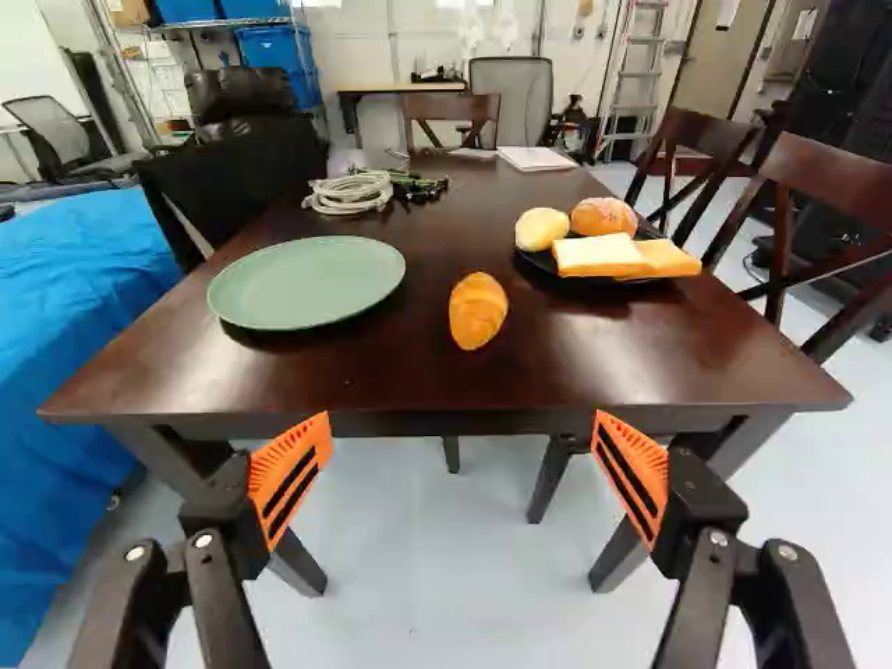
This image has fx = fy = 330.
Q: From the camera's view, to reach the croissant, which way must the green plate near x=308, y=282 travel horizontally?
[A] left
[B] right
A: [B]
Q: Is the croissant too wide to grasp if the fingers open to 40 millimetres?
[A] Yes
[B] No
A: [A]
